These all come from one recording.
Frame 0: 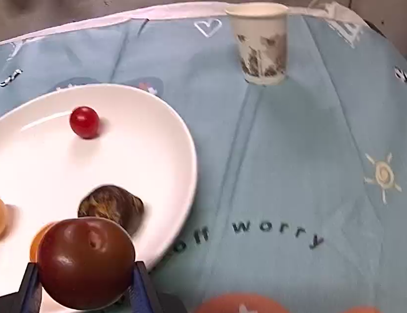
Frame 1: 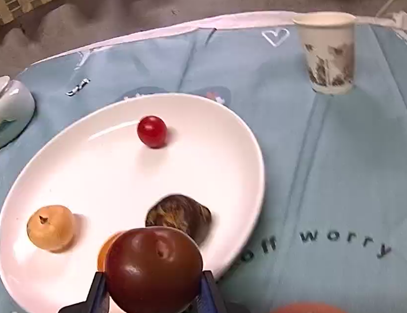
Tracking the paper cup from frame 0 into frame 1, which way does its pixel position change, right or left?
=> right
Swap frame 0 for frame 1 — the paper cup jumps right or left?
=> right
